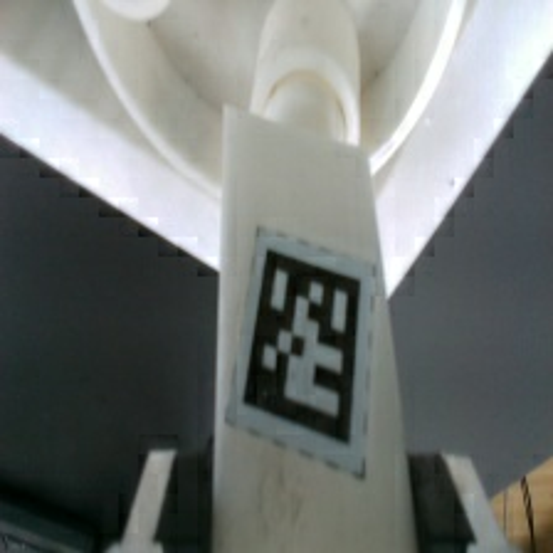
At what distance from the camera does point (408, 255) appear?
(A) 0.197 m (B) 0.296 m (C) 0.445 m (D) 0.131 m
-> (D) 0.131 m
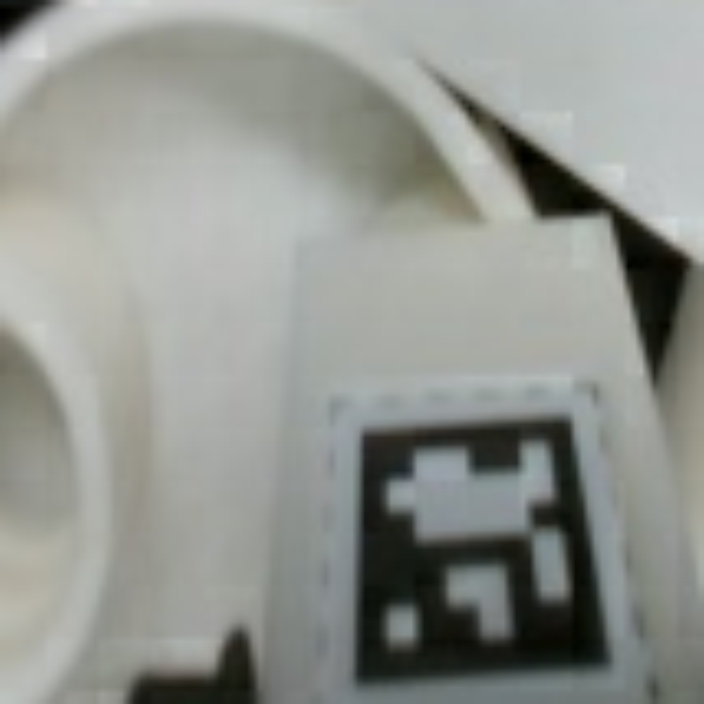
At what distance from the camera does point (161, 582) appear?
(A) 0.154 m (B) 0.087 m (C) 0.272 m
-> (A) 0.154 m
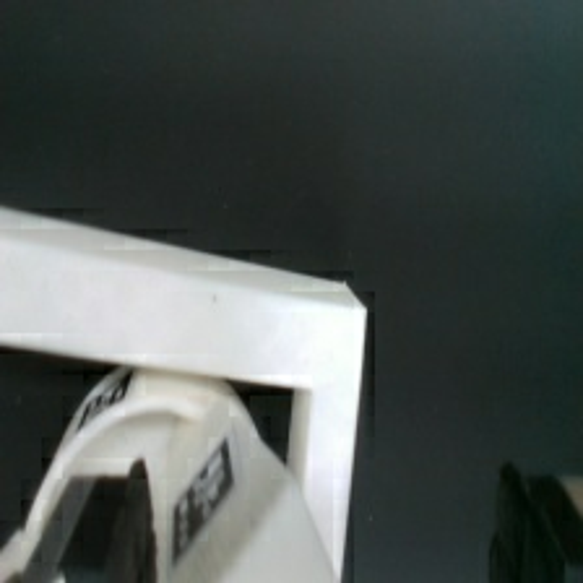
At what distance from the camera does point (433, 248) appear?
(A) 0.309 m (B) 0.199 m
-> (B) 0.199 m
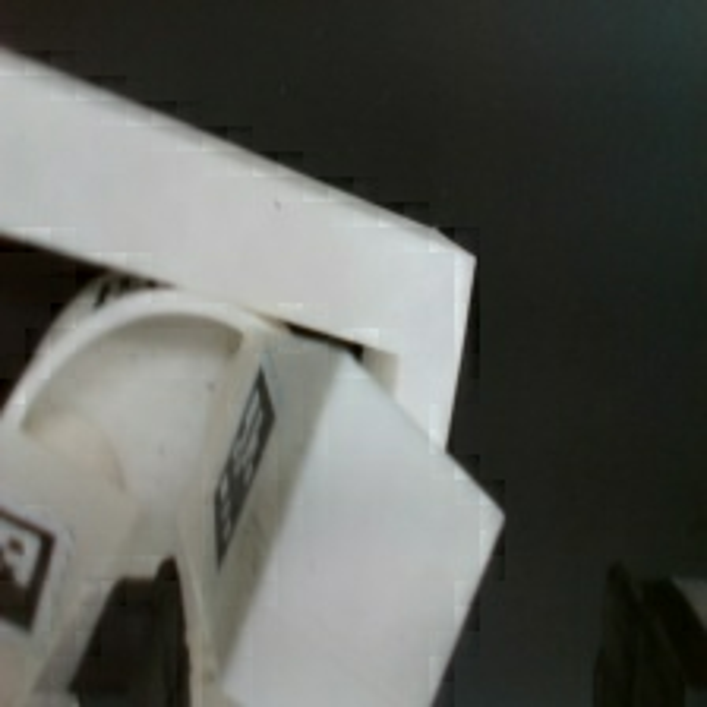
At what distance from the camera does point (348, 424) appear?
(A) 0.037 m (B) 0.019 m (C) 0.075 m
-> (C) 0.075 m
